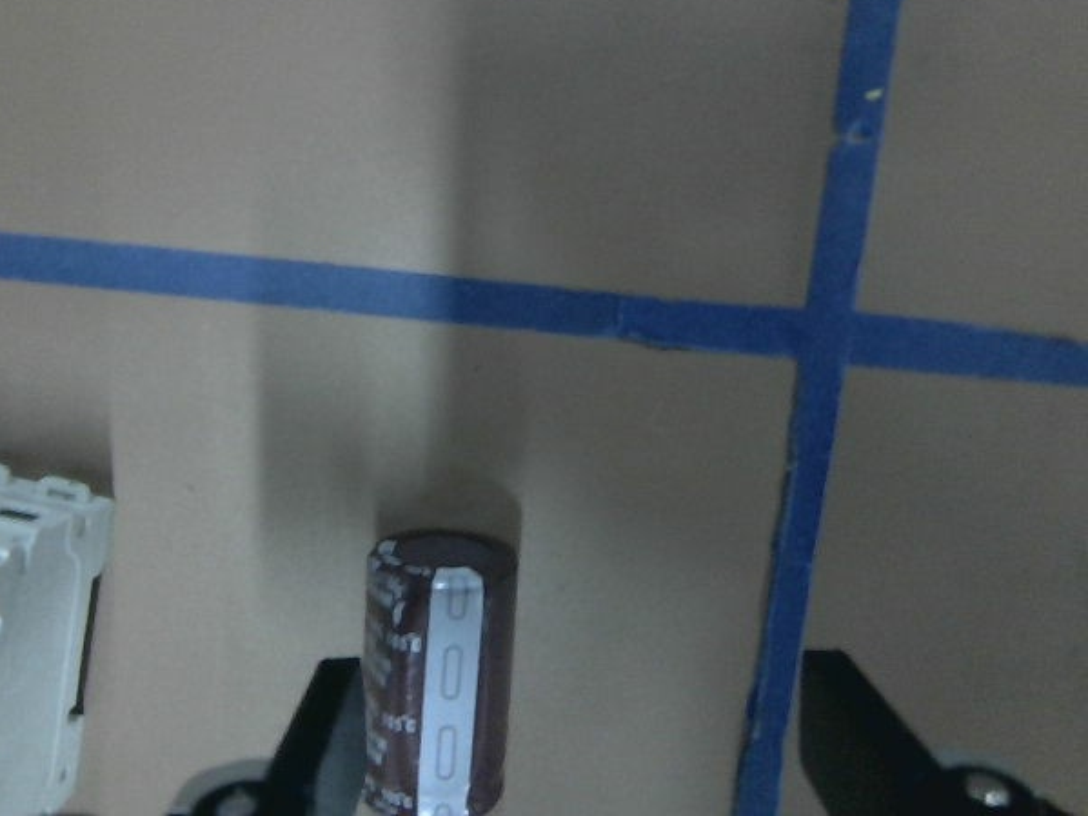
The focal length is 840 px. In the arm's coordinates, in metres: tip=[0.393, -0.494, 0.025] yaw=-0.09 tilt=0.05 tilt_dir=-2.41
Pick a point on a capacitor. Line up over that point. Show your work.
Capacitor: pixel (440, 587)
Where the gripper would land: (572, 632)
Offset right in the picture ≈ -0.024 m
Offset up in the picture ≈ 0.023 m
Picture right, in the arm's axes = (cos(yaw), sin(yaw)) = (cos(-0.09), sin(-0.09)) = (0.996, -0.090)
Picture up, in the arm's axes = (-sin(yaw), cos(yaw)) = (0.090, 0.996)
Move = offset right · picture right + offset up · picture up = -0.024 · (0.996, -0.090) + 0.023 · (0.090, 0.996) = (-0.022, 0.025) m
Target = tip + move = (0.393, -0.494) + (-0.022, 0.025) = (0.371, -0.469) m
Distance to move = √((-0.022)² + 0.025²) = 0.033 m
Lined up before moving (within 0.02 m)? 0.033 ≥ 0.02, so no
